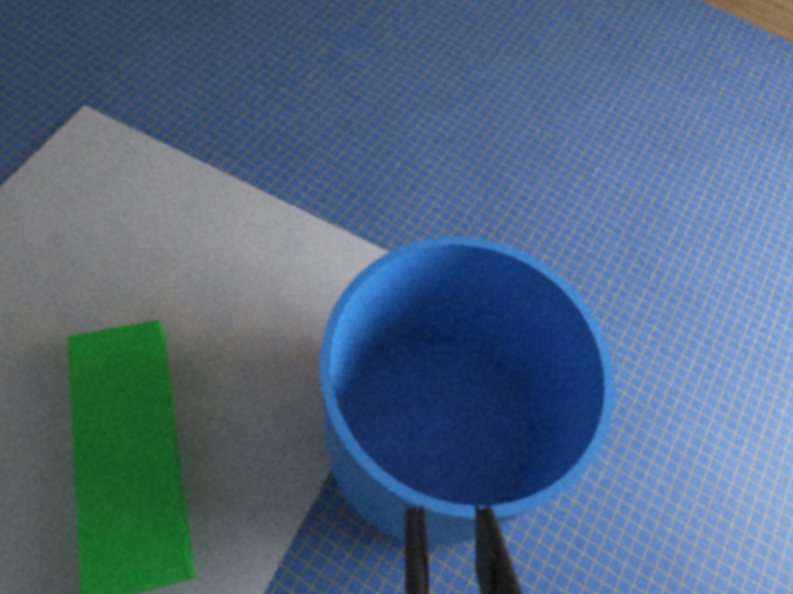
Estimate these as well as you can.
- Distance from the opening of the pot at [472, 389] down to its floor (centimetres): 11.3
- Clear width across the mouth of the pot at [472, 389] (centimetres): 12.8
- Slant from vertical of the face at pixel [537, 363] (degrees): 2
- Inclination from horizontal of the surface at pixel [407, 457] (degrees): 0
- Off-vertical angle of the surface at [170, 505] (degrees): 89
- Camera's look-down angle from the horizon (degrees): 62
